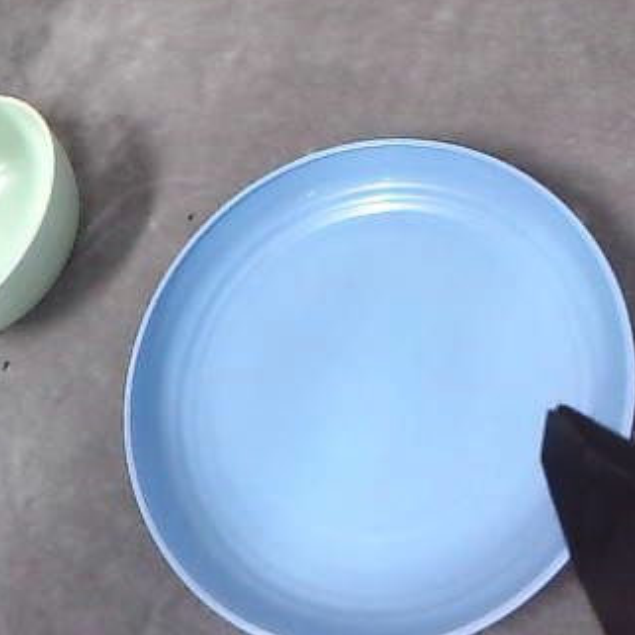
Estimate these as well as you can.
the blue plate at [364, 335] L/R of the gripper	right
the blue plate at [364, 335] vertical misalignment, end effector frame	down by 0.105 m
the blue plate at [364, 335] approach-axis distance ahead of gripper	0.223 m
